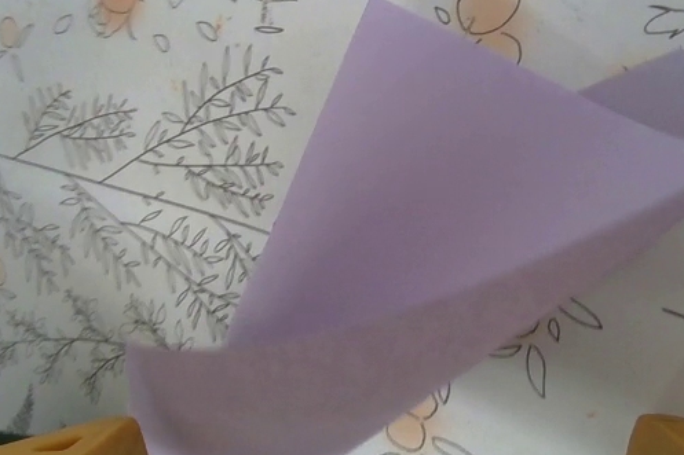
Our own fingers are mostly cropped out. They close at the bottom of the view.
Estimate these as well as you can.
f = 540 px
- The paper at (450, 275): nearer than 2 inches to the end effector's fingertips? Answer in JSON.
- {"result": true}
